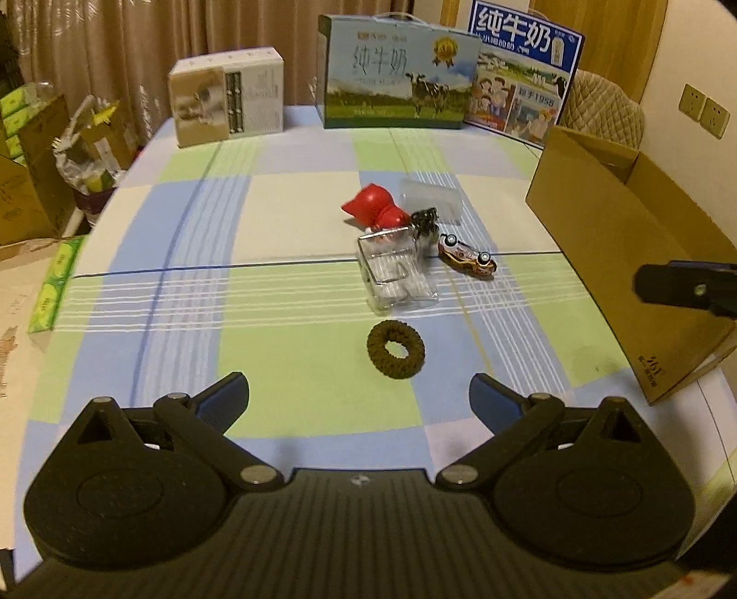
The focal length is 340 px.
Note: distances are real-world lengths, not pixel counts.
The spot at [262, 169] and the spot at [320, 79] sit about 218 millimeters from each other.
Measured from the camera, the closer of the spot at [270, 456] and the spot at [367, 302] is the spot at [270, 456].
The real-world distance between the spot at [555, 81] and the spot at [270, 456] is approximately 736 millimeters.
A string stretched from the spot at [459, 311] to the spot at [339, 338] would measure 114 millimeters.
